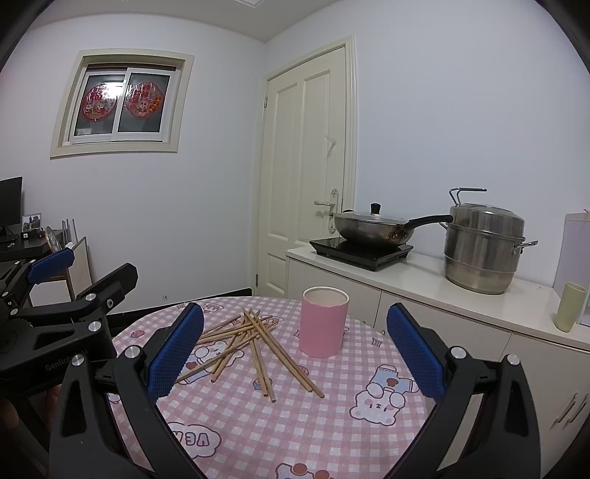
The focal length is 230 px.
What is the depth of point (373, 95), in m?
0.994
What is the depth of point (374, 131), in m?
1.032
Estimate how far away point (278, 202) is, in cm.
166.8
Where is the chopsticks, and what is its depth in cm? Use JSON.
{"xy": [254, 343], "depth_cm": 38.5}
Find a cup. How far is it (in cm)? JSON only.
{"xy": [323, 321], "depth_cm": 34.8}
